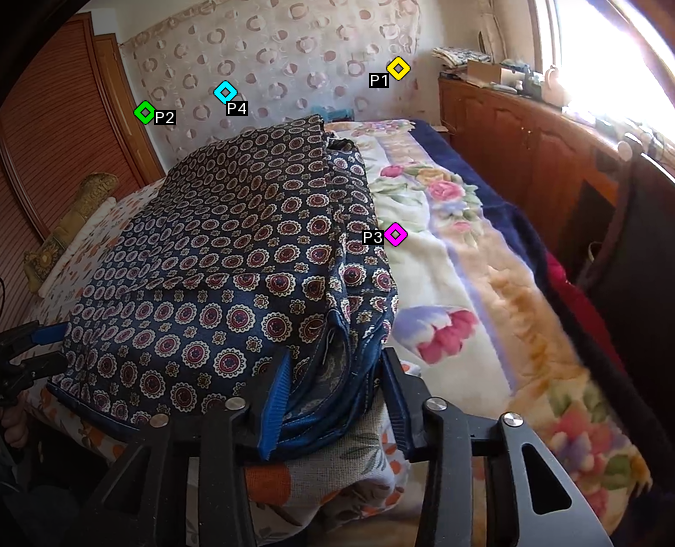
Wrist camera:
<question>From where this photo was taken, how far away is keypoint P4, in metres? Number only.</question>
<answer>1.54</answer>
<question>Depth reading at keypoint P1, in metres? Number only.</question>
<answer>1.46</answer>
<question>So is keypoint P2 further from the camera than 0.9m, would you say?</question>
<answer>yes</answer>
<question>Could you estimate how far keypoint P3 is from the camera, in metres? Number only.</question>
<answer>0.55</answer>
